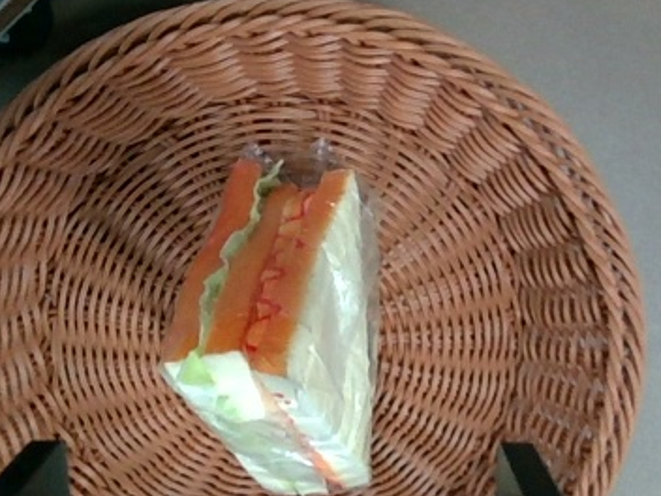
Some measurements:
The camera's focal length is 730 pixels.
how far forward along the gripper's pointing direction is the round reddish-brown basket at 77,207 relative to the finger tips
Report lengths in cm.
16.6 cm.
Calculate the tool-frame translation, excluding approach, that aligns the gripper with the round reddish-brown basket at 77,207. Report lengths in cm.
Left: 10.4 cm, up: 3.2 cm.
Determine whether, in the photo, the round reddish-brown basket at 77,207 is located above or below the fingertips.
Above.
